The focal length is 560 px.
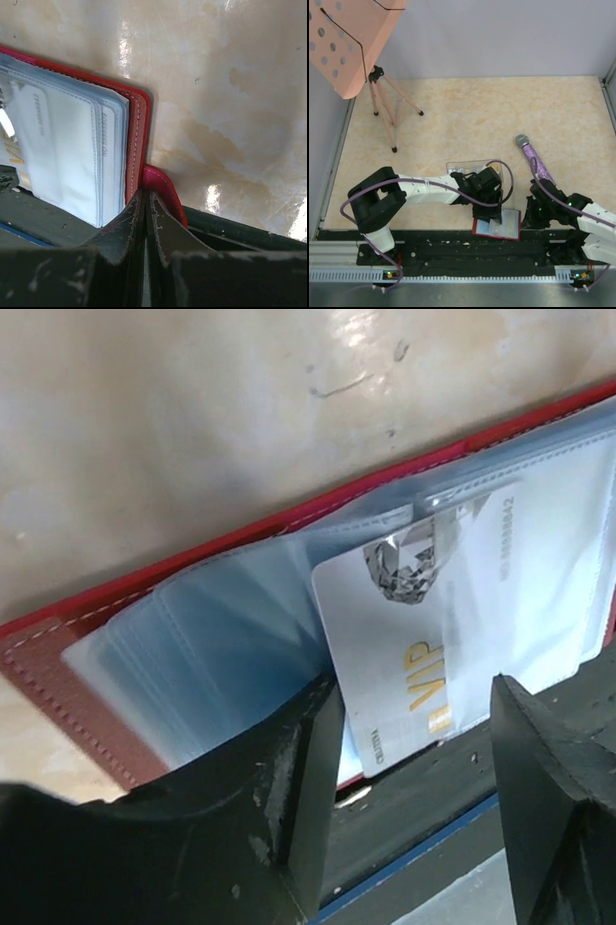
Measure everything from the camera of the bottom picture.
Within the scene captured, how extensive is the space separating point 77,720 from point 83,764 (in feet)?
0.062

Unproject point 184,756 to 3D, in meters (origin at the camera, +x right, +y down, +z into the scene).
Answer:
(-0.029, 0.034, 0.145)

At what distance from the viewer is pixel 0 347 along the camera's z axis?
0.088 m

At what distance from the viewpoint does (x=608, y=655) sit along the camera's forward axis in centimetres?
20.3

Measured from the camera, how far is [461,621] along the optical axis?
0.144 m

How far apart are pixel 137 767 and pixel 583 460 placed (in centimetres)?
13.0

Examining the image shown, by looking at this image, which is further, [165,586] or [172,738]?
[172,738]

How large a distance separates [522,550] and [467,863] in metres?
0.189

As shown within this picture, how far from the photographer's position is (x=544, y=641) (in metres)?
0.161

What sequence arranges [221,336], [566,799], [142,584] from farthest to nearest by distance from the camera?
[142,584]
[221,336]
[566,799]

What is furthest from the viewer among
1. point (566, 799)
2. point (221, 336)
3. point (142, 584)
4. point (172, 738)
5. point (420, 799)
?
point (420, 799)

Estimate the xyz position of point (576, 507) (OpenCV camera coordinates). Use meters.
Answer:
(0.068, -0.028, 0.134)

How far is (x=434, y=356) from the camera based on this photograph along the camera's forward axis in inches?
4.28

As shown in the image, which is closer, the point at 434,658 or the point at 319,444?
the point at 319,444

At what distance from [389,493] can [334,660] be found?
0.042m

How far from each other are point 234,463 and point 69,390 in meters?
0.028

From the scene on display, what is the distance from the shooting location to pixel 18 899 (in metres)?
0.037

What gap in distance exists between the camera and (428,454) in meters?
0.122

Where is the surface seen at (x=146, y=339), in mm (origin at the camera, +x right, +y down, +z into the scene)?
(-25, -43, 93)

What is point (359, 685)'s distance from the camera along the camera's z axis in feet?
0.472

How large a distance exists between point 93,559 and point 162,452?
0.080ft

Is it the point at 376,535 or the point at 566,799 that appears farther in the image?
the point at 376,535

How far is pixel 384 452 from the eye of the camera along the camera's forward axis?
4.66 inches
